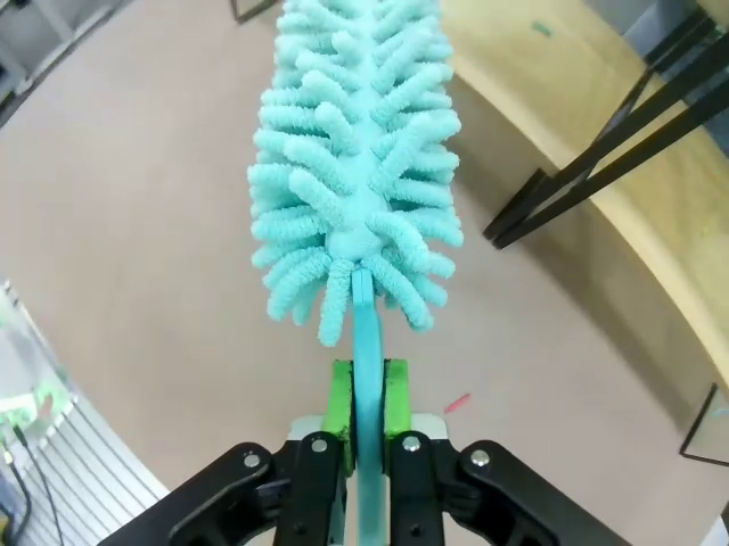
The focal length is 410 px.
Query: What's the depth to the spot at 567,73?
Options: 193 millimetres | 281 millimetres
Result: 281 millimetres
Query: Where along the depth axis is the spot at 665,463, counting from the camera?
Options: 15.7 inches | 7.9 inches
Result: 15.7 inches
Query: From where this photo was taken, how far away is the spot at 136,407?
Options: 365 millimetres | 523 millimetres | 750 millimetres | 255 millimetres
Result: 365 millimetres
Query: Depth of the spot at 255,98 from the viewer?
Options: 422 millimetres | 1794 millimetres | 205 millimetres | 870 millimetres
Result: 422 millimetres
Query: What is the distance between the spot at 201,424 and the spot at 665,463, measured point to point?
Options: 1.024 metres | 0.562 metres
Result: 0.562 metres
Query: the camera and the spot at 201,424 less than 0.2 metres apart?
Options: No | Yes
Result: No
